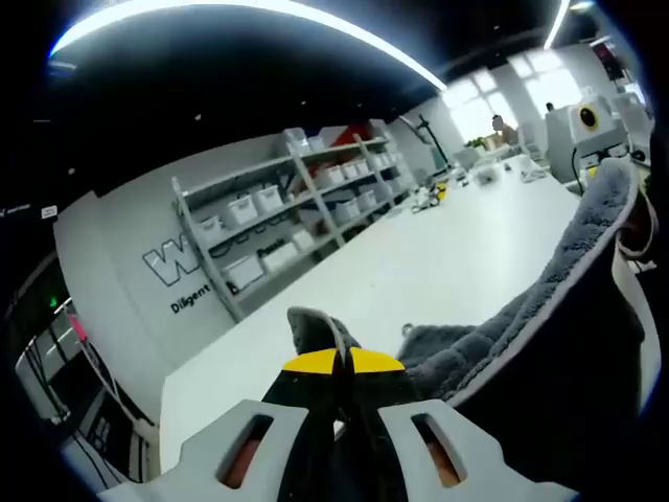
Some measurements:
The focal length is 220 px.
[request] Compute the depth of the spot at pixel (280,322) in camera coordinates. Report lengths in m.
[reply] 0.661 metres.
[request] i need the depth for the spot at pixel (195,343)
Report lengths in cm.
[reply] 193.0 centimetres.
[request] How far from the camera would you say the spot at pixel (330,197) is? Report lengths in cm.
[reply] 365.6 centimetres.
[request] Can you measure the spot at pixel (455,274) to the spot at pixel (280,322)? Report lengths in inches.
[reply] 20.6 inches.
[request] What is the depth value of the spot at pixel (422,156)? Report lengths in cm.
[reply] 494.0 centimetres.
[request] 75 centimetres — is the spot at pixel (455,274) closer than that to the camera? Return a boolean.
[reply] True
